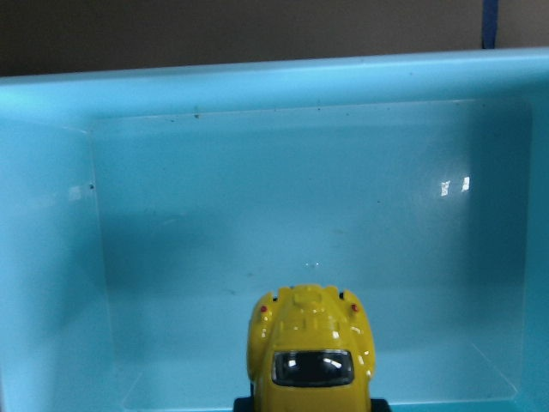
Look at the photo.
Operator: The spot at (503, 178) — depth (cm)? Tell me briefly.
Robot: The spot at (503, 178) sits 27.0 cm from the camera.
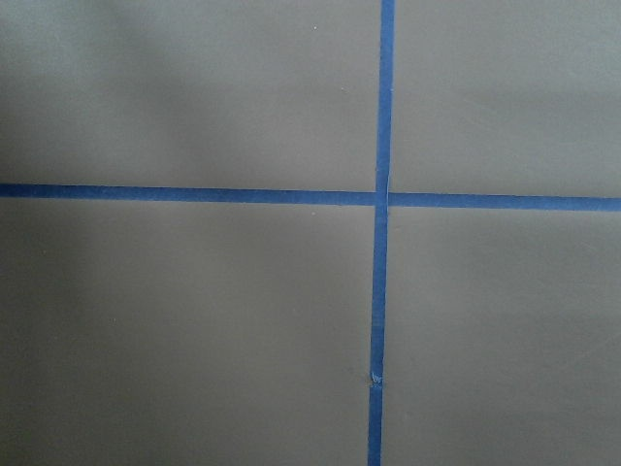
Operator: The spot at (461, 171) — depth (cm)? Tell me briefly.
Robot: The spot at (461, 171) sits 33.0 cm from the camera.
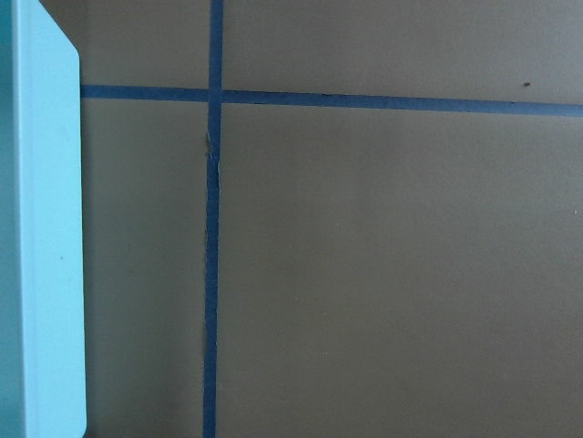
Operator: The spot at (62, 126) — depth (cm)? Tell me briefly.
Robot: The spot at (62, 126) sits 27.7 cm from the camera.
